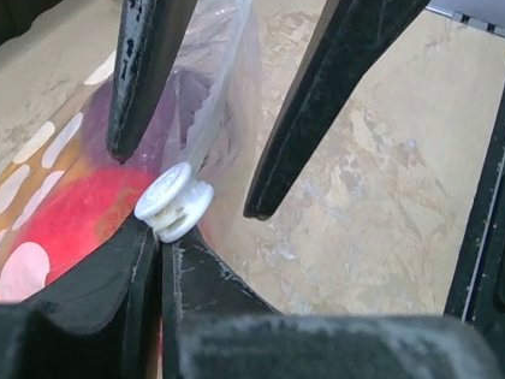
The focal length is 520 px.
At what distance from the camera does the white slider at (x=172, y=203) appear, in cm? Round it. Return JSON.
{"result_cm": 11}
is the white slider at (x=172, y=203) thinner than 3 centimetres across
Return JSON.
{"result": true}
